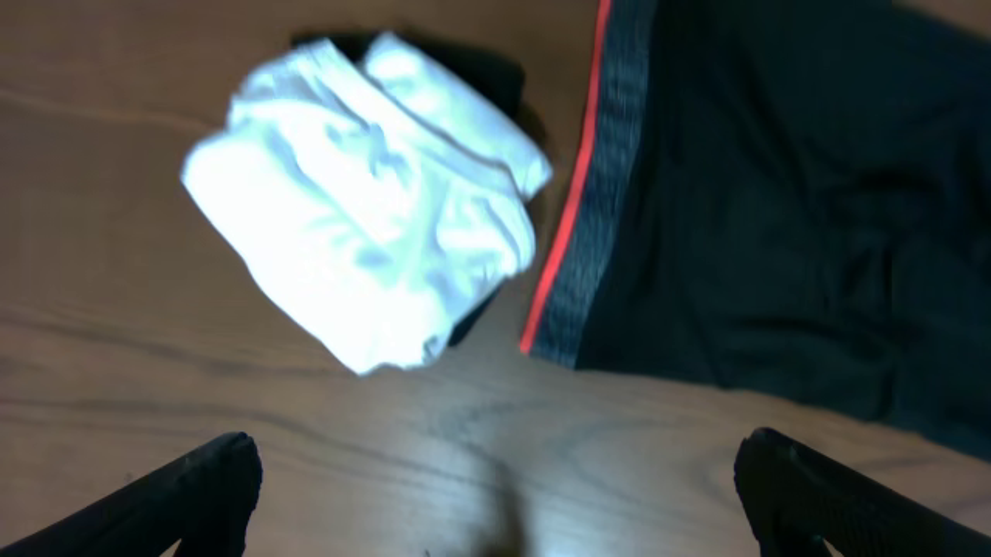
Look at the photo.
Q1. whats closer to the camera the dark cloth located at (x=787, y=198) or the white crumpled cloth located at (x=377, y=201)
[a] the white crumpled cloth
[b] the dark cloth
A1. [a]

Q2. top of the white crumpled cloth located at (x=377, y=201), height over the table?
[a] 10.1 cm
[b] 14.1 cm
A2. [a]

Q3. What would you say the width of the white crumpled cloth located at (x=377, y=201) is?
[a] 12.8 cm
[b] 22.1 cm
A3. [b]

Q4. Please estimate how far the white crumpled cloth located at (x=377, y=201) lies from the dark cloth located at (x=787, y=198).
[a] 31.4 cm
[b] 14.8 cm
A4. [a]

